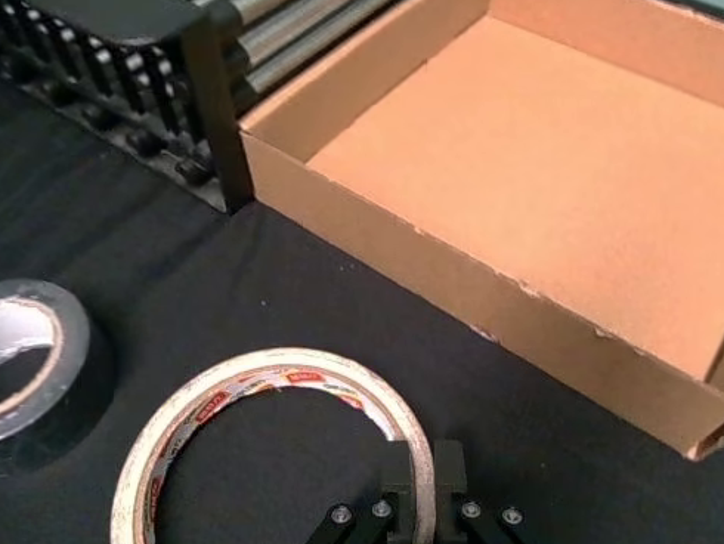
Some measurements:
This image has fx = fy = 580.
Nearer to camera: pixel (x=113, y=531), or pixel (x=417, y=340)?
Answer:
Pixel (x=113, y=531)
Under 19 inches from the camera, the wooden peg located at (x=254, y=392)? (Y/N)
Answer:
Not in this picture
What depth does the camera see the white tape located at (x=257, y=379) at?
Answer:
About 7.8 inches
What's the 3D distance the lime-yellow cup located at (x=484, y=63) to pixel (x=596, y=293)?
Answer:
Can't see any lime-yellow cup
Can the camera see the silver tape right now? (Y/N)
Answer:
Y
